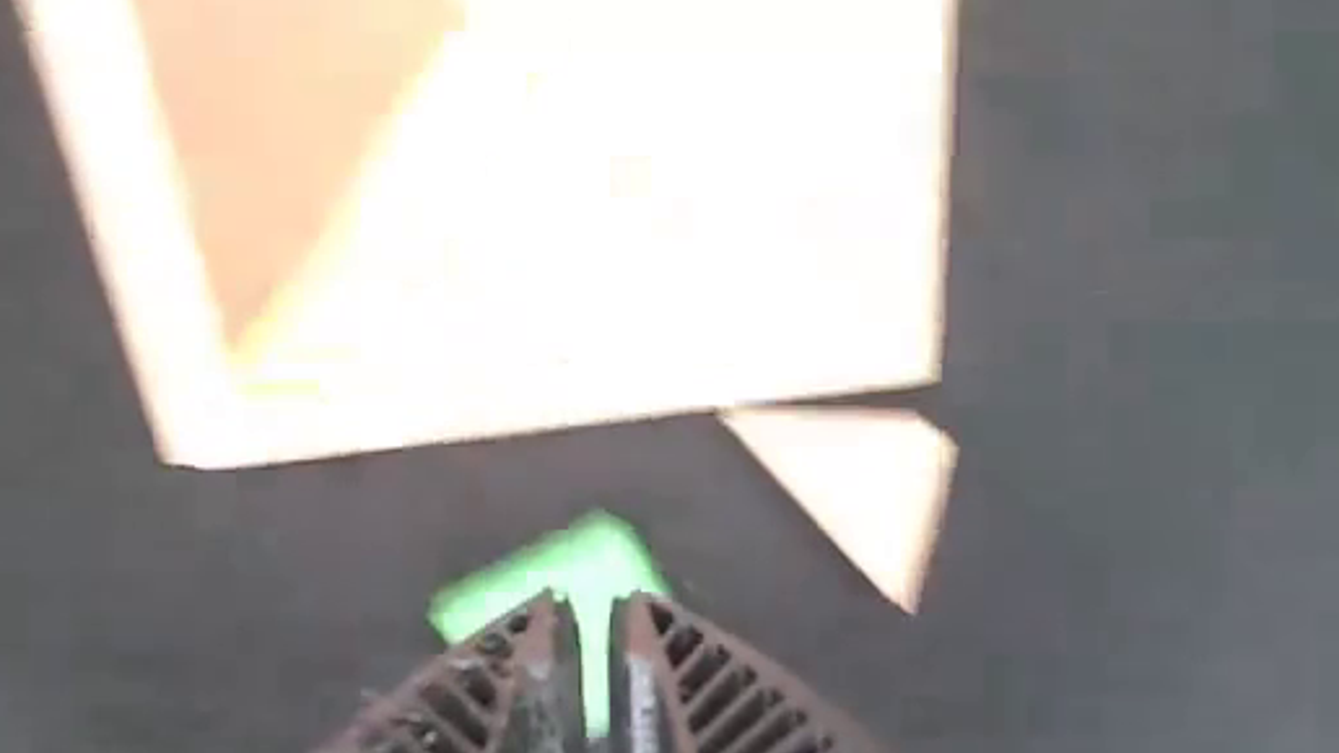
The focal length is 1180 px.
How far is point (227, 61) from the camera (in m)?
0.170
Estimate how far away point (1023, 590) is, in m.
0.235
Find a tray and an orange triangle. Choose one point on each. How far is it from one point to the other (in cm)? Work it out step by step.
Tray: at (564, 406), depth ≈ 20.2 cm
Orange triangle: at (253, 74), depth ≈ 17.1 cm
Difference across the image ≈ 6.3 cm
Depth difference = 20.2 − 17.1 = 3.1 cm
Straight-line distance = √(difference across the image² + depth difference²) = √(6.3² + 3.1²) = 7.0 cm
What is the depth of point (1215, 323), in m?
0.212
